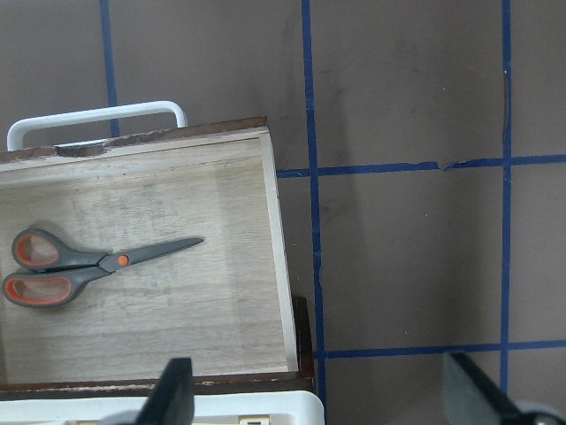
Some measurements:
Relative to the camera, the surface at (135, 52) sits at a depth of 49.8 centimetres.
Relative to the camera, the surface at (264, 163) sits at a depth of 36.5 centimetres.
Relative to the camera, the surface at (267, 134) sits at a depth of 35.7 centimetres.
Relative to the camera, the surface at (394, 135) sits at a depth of 50.4 centimetres.
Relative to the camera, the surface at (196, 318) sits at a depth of 40.1 centimetres.
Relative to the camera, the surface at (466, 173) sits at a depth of 50.7 centimetres.
